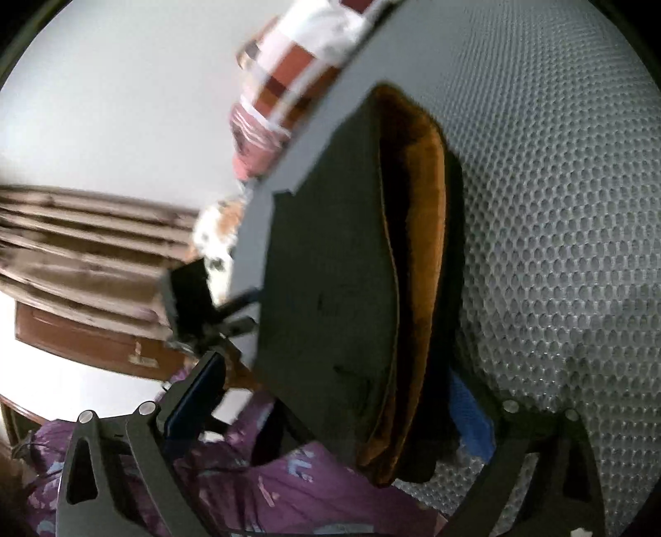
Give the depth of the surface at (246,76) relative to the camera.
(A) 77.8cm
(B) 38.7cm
(B)
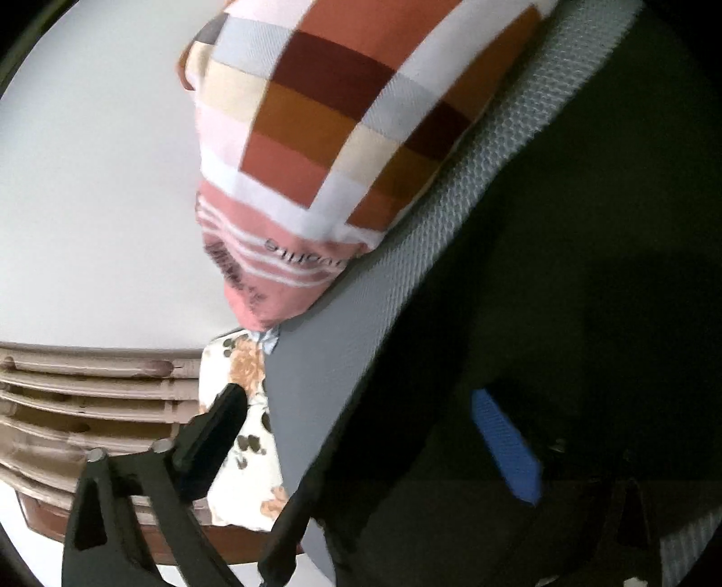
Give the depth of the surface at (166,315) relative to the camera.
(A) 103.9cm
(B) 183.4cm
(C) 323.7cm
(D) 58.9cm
(D)
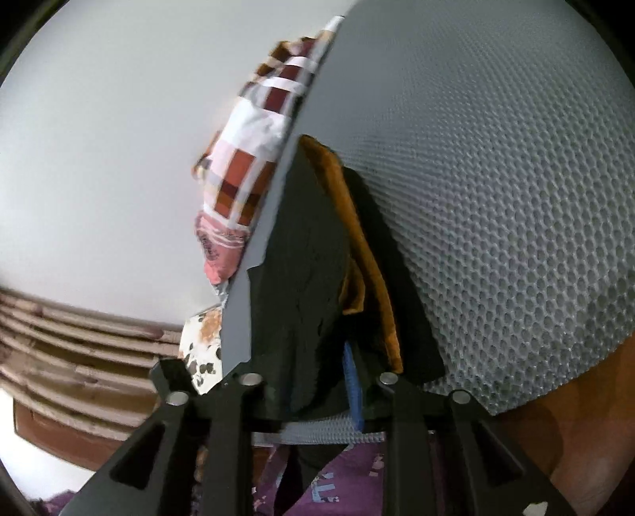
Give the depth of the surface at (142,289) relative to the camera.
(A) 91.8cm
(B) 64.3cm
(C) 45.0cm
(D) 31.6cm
(A)
